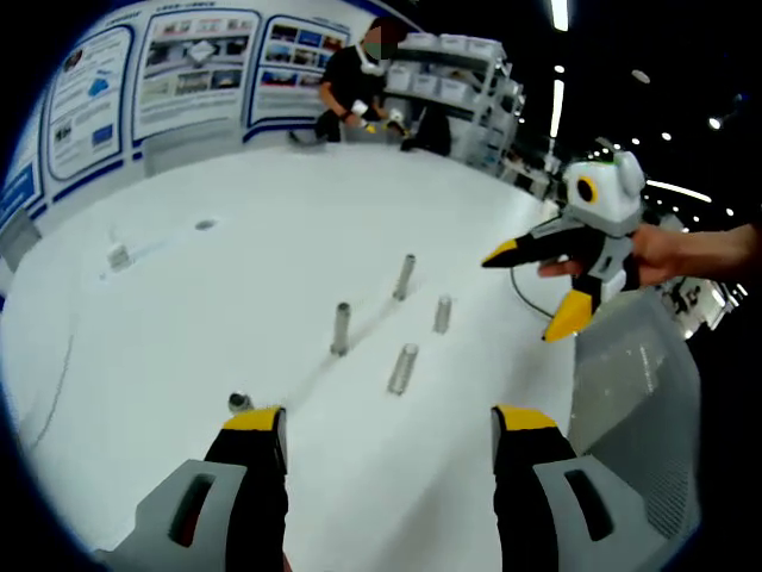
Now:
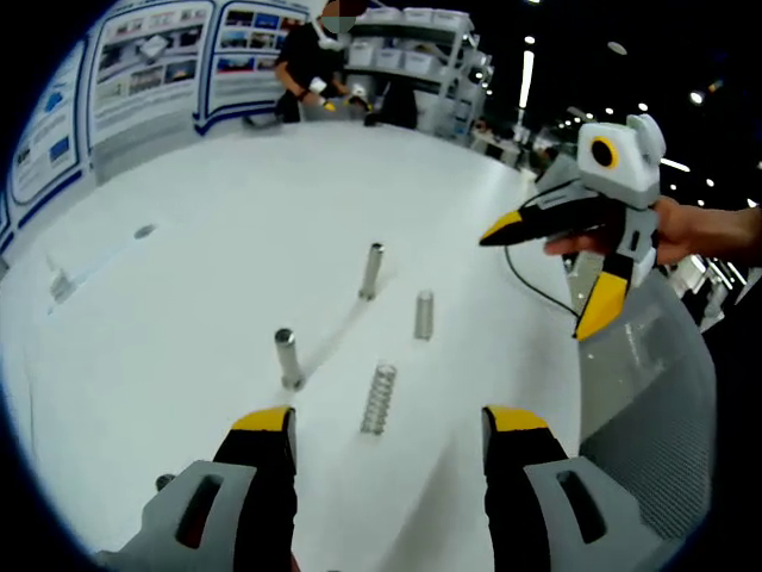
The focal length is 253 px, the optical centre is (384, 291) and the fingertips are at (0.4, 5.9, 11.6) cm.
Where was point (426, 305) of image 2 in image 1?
[445, 308]
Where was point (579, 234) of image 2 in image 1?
[567, 257]
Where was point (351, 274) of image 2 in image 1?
[387, 277]
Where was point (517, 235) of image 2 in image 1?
[513, 260]
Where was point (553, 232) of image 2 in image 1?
[544, 258]
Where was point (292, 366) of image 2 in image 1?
[341, 337]
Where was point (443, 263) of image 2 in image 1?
[461, 278]
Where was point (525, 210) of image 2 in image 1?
[521, 238]
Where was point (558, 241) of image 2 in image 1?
[549, 265]
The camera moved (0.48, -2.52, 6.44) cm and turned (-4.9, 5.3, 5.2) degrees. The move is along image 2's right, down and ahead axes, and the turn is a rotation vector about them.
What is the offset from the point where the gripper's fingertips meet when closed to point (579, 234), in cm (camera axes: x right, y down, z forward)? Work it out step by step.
Match in image 1: (567, 257)
Lens distortion: significant, but it mostly cancels in the depth
Corrected for the turn = (567, 257) rotated by (4.9, -5.3, -5.2) degrees = (532, 223)
Parallax in x = 532 − 579 = -47 px
Pixels from centre = 532 − 384 = 148 px
Depth = (focal length × move right − pixels from centre × move ahead) / parallax = (253 × 0.48 − 148 × 6.44) / (-47) = (121.44 − 953.12) / (-47) = -831.68 / (-47) = 17.7 cm
Right of the camera ≈ 17.8 cm
Down from the camera ≈ -5.3 cm
Offset = (right, down, depth) − fingertips = (17.8, -5.3, 17.7) − (0.4, 5.9, 11.6) = (17.4, -11.2, 6.1) cm
Is that point where the fingertips would close? no
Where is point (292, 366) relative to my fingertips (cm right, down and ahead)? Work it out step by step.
Match in image 1: (341, 337)
Lens distortion: too large to triangulate
Depth ≈ 14.3 cm
Right of the camera ≈ -5.7 cm
Down from the camera ≈ 4.6 cm
Offset = (right, down, depth) − fingertips = (-5.7, 4.6, 14.3) − (0.4, 5.9, 11.6) = (-6.1, -1.3, 2.7) cm
Is that point where the fingertips would close? no
